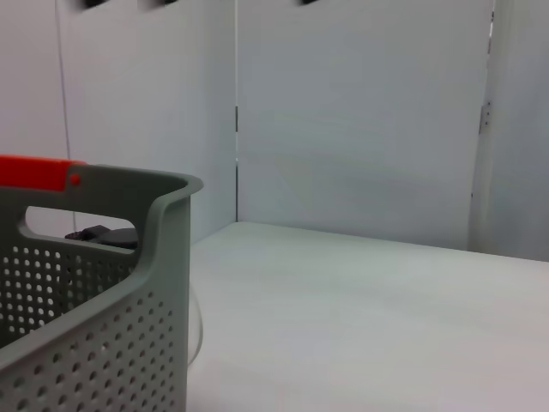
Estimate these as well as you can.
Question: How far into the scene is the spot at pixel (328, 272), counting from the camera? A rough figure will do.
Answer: 0.69 m

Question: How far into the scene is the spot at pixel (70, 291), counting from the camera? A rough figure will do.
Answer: 0.41 m

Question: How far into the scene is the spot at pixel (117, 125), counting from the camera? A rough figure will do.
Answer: 0.63 m

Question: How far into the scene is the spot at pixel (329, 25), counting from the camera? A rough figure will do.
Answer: 0.82 m

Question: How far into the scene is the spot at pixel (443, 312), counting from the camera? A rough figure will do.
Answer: 0.58 m

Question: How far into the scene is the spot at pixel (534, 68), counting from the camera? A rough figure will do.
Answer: 0.75 m

